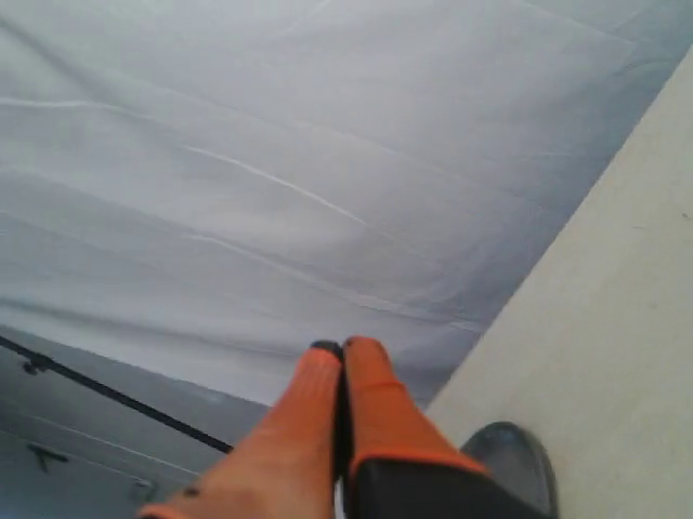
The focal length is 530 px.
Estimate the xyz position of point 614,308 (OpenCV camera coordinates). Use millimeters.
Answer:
(251, 66, 501)

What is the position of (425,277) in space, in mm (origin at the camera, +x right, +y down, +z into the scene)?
(131, 64, 866)

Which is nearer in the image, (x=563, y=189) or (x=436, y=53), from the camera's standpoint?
(x=436, y=53)

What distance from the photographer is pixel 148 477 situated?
5.713 ft

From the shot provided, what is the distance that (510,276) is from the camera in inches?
33.44

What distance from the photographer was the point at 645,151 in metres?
0.54

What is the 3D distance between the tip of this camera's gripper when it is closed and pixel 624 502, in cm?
38.5

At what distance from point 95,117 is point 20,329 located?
0.50 meters

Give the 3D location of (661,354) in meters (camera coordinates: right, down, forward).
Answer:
(0.246, 0.091, 0.420)

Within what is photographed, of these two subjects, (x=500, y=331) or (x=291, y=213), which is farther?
(x=291, y=213)

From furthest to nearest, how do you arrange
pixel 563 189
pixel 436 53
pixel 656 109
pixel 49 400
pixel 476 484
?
pixel 49 400 → pixel 563 189 → pixel 436 53 → pixel 656 109 → pixel 476 484

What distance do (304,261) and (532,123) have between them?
1.310ft

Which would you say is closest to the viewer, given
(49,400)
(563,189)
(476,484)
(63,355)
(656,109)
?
(476,484)

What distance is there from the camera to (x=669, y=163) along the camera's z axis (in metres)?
0.49

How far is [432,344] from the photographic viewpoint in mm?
950

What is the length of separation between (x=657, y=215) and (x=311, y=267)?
1.707 ft

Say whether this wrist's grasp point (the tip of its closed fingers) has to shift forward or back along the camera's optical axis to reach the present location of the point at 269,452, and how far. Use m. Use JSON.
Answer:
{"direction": "back", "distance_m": 0.047}

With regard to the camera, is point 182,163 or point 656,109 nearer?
point 656,109

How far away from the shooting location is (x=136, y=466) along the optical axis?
5.610 ft

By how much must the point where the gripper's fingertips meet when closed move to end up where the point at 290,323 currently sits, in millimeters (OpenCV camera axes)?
(-96, 123, 836)

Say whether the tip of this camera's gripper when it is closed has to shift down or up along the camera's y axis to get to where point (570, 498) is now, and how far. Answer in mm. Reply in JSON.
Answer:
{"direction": "down", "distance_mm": 192}

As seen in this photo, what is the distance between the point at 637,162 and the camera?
549mm

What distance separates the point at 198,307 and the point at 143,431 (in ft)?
2.64

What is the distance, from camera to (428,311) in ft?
2.98

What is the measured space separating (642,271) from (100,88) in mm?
691

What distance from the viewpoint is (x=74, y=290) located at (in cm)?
95.7

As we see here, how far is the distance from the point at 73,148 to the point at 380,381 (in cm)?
82.8
